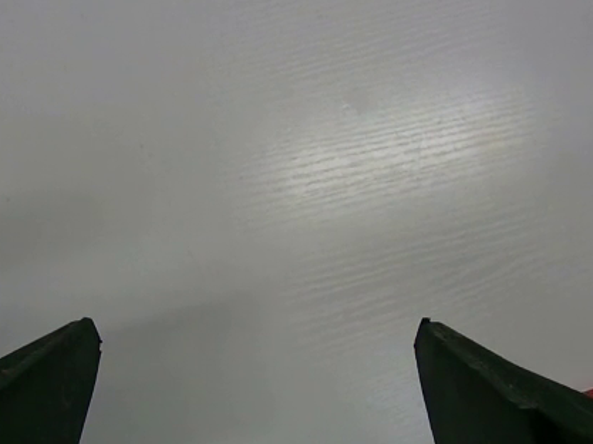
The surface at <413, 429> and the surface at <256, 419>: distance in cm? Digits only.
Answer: 8.5
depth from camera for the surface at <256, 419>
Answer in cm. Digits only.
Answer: 27.7
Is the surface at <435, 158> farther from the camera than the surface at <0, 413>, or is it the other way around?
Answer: surface at <435, 158>
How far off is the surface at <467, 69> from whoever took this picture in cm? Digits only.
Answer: 29.4
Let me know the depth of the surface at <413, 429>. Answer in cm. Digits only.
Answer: 29.3
